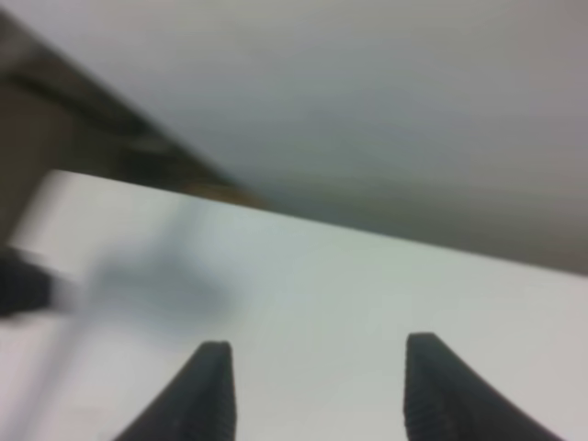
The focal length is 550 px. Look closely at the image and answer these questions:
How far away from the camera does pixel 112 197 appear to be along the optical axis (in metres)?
0.568

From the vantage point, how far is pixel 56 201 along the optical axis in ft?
2.188

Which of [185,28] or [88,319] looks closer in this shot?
[185,28]

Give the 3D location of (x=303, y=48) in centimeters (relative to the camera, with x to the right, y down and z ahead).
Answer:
(0.6, -9.6, 30.4)

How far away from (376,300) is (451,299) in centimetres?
4.4

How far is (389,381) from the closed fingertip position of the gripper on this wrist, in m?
0.173

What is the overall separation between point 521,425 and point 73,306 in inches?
19.96

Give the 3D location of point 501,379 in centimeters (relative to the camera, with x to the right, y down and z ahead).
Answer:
(9.2, 6.8, 24.5)

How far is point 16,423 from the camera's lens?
507 millimetres

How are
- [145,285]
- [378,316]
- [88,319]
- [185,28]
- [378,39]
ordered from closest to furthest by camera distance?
[378,39], [378,316], [185,28], [145,285], [88,319]

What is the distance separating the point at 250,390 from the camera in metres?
0.337

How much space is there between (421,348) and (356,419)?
192mm

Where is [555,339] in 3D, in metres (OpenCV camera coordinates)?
(0.112, 0.049, 0.237)

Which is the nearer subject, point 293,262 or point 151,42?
point 293,262

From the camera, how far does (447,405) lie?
0.295 ft

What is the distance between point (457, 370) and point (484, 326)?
17.4 cm

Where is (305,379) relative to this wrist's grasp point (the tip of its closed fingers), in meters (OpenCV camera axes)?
(0.003, 0.057, 0.195)

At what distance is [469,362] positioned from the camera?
25.2cm

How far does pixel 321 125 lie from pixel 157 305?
0.616ft

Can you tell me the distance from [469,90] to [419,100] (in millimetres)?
34

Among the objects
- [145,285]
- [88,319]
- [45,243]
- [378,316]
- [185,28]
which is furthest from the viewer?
[45,243]

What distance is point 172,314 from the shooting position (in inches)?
16.36

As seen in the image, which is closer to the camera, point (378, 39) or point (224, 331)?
point (378, 39)

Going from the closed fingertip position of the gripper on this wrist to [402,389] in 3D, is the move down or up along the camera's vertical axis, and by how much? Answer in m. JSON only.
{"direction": "down", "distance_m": 0.049}

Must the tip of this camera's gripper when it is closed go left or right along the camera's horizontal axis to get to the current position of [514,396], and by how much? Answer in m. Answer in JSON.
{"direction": "right", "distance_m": 0.089}

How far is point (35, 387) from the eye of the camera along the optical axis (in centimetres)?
50.7

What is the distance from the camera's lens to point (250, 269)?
14.84 inches
